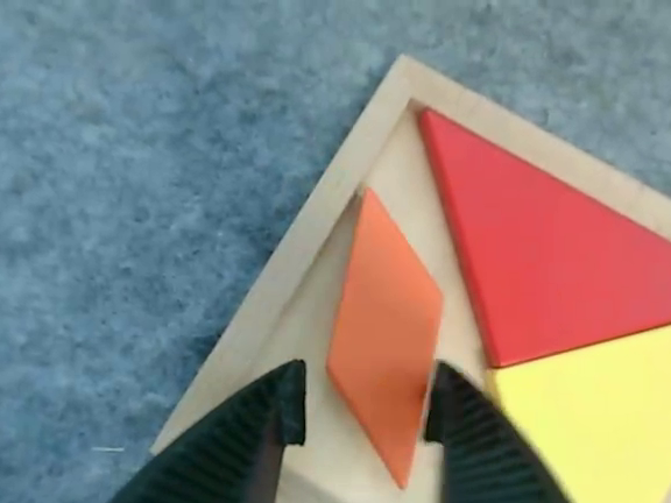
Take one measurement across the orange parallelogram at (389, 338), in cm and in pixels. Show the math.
Real size ≈ 2.6 cm
Edge pixels: (332, 328), (434, 347)
Size in pixels = √((434 − 332)² + (347 − 328)²) = 104 px
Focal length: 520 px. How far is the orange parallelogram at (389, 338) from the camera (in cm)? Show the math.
Distance = focal length × real size / size in pixels = 520 × 2.6 / 104 = 13.0 cm
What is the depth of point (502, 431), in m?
0.100
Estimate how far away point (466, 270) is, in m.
0.135
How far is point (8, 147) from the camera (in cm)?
14.7
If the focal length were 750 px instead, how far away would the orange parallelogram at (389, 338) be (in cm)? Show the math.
Distance = focal length × real size / size in pixels = 750 × 2.6 / 104 = 18.8 cm
